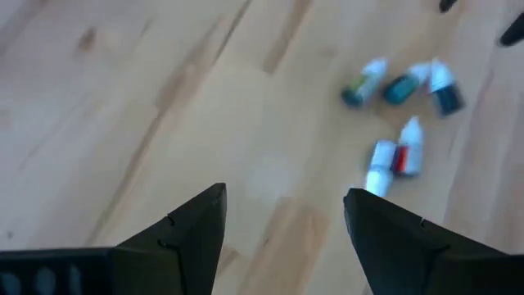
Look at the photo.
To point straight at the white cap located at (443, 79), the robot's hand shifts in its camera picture up.
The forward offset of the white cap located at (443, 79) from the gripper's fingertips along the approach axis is thirteen centimetres.
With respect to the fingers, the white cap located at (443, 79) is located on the right.
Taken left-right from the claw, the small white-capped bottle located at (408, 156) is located ten centimetres to the right.
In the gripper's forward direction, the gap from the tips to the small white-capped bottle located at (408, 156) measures nine centimetres.
